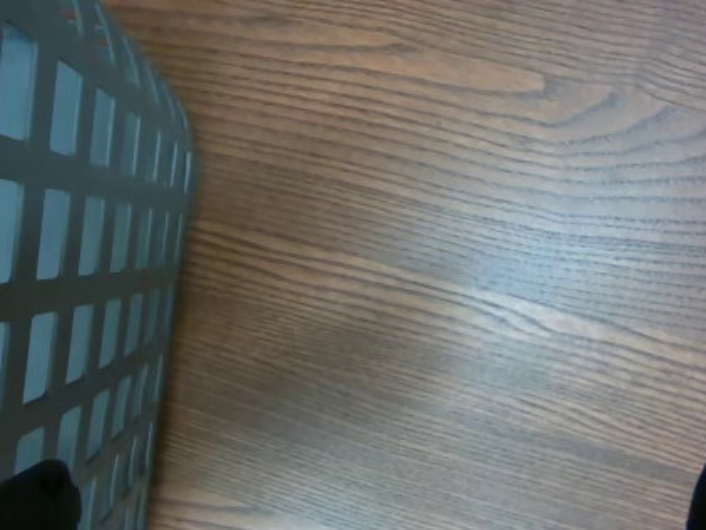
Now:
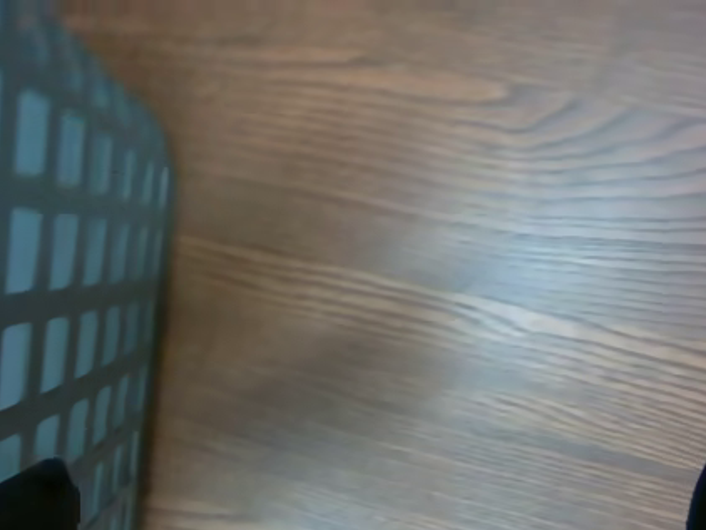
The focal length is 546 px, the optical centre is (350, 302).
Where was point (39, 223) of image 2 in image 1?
[68, 206]
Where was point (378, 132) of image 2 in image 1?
[408, 121]
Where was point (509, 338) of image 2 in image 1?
[534, 338]
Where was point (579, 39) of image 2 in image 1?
[621, 31]
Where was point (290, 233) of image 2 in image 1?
[313, 222]
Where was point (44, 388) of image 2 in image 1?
[68, 379]
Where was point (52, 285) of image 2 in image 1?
[80, 271]
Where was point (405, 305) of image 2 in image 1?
[429, 300]
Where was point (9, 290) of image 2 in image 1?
[38, 276]
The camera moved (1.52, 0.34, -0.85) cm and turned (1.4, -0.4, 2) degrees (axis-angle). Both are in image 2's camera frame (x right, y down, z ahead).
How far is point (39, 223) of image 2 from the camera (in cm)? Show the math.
Match in image 1: (68, 206)
Lens distortion: small
Corrected for the turn = (68, 206) rotated by (-1.4, 0.4, -2) degrees = (71, 230)
Disparity in x = 71 − 39 = 32 px
Pixels from centre = 71 − 350 = -279 px
Depth = (focal length × move right − pixels from centre × move ahead) / disparity = (546 × 1.52 − (-279) × (-0.85)) / 32 = (829.92 − 237.15) / 32 = 592.77 / 32 = 18.5 cm
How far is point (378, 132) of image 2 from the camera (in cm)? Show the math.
Match in image 1: (408, 121)
Lens distortion: small
Corrected for the turn = (408, 121) rotated by (-1.4, 0.4, -2) degrees = (405, 134)
Disparity in x = 405 − 378 = 27 px
Pixels from centre = 405 − 350 = 55 px
Depth = (focal length × move right − pixels from centre × move ahead) / disparity = (546 × 1.52 − 55 × (-0.85)) / 27 = (829.92 − (-46.75)) / 27 = 876.67 / 27 = 32.5 cm
